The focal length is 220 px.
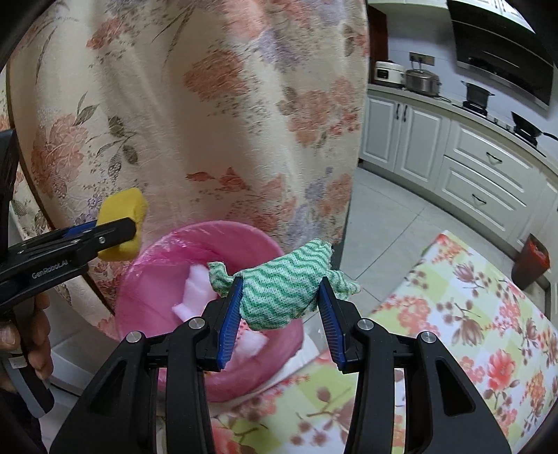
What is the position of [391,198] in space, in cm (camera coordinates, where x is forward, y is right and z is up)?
(147.0, 84.4, 24.8)

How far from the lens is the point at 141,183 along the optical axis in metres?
0.249

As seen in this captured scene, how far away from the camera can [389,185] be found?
63.15 inches

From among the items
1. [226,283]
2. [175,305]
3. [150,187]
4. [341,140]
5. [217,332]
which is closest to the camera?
[217,332]

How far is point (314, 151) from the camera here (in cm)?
40.0

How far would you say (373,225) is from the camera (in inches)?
49.97

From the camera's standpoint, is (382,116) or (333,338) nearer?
(333,338)

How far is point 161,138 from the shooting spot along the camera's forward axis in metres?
0.236

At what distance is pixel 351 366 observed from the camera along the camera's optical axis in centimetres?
6.1

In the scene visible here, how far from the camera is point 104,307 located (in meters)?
0.233

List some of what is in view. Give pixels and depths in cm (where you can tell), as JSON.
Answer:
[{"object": "sponge", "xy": [121, 206], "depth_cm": 15.6}, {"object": "floral cloth", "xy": [471, 314]}, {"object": "crumpled green-and-white cloth", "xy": [283, 293], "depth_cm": 11.7}]

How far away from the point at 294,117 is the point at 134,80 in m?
0.261

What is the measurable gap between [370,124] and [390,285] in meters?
1.287

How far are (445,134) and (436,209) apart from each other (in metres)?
0.577

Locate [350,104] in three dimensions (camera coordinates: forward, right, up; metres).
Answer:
(0.389, 0.151, 0.271)

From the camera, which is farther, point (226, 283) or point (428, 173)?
point (428, 173)

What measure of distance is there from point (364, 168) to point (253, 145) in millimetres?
1814

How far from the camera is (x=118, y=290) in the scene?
0.748 ft
